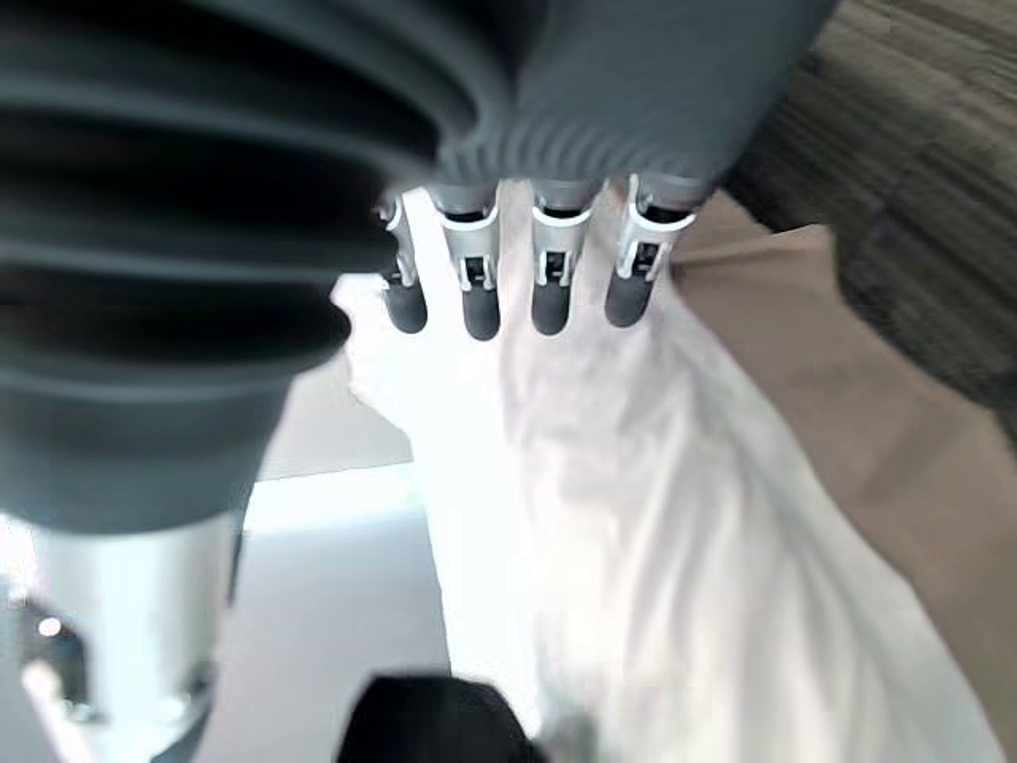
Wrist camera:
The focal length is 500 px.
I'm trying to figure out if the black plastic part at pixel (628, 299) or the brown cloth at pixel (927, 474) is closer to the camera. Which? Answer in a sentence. In the comparison between the black plastic part at pixel (628, 299) and the brown cloth at pixel (927, 474), the closer to the camera is the black plastic part.
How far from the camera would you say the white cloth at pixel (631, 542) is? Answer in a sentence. The photo places the white cloth at pixel (631, 542) at a depth of 316 mm.
